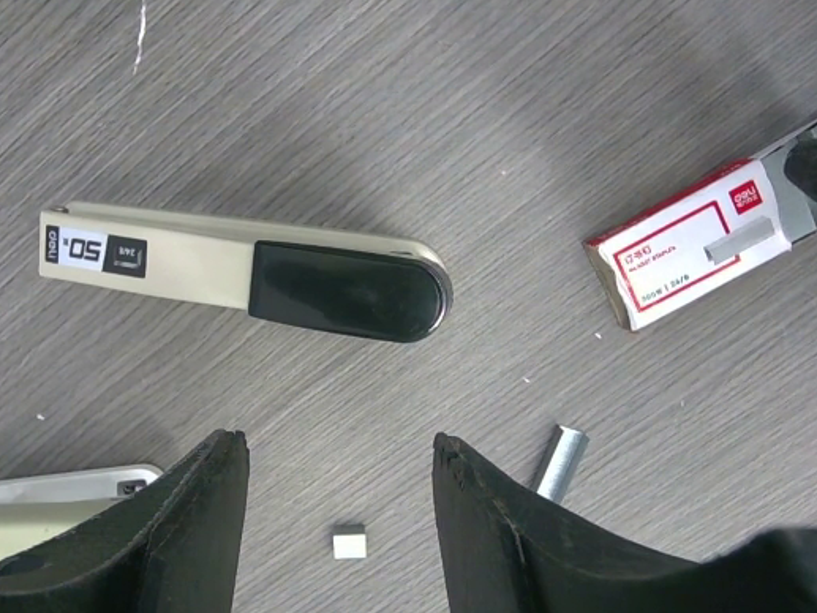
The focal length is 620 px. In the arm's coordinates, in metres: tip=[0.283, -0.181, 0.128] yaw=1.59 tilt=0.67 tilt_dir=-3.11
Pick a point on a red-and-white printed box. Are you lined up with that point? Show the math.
Red-and-white printed box: at (653, 263)
Going straight down, the gripper lands at: (342, 356)
Error right in the picture ≈ 0.121 m
Error up in the picture ≈ 0.040 m
Picture right, in the arm's axes = (cos(yaw), sin(yaw)) = (cos(1.59), sin(1.59)) = (-0.019, 1.000)
Picture up, in the arm's axes = (-sin(yaw), cos(yaw)) = (-1.000, -0.019)
Move = error right * picture right + error up * picture up = 0.121 * (-0.019, 1.000) + 0.040 * (-1.000, -0.019) = (-0.042, 0.120) m
Target = tip + move = (0.283, -0.181) + (-0.042, 0.120) = (0.241, -0.061) m
Length of the move = sqrt((-0.042)^2 + 0.120^2) = 0.127 m
Lined up (within 0.02 m)? 0.127 >= 0.02, so no
